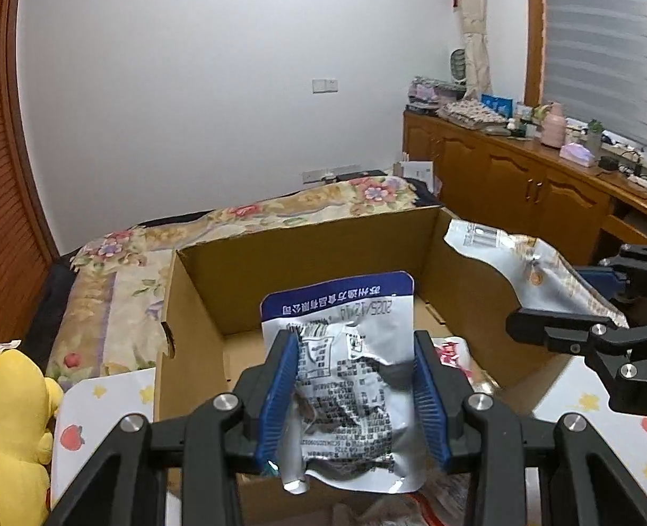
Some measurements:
How much farther from the camera is point (403, 27) than point (375, 430), in inches? The gap is 63.8in.
Give the depth of point (171, 234) relative to the camera. Use inches. Point (171, 234) sits about 44.6in away.
At what distance from the camera does point (278, 174) appear, in inches? It's 80.6in away.
I'd like the distance from the camera to point (479, 433). Use inches. Its depth is about 2.6in.
What is the distance between the camera and point (583, 262), in inches? That's 42.2in.
